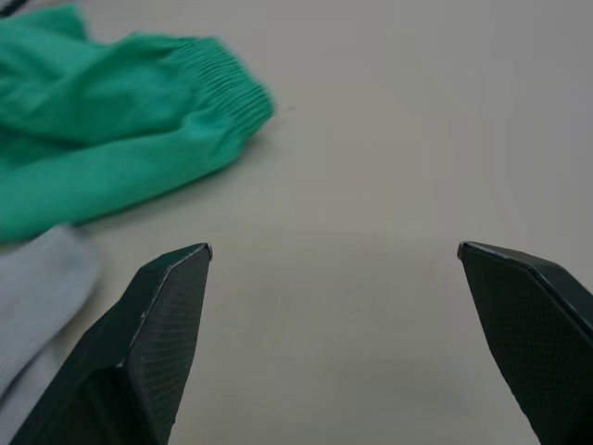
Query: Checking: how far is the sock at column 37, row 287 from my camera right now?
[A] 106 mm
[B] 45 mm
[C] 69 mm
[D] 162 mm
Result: D
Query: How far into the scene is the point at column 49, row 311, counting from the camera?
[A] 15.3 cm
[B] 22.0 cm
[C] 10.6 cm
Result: A
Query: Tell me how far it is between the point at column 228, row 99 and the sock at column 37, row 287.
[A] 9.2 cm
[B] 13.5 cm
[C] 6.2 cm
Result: B
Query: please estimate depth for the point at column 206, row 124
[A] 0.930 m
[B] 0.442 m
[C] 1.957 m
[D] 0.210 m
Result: D
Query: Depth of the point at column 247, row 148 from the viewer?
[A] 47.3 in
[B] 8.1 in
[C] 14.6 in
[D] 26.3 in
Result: B
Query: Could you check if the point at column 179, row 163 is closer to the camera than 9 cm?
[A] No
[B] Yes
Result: A
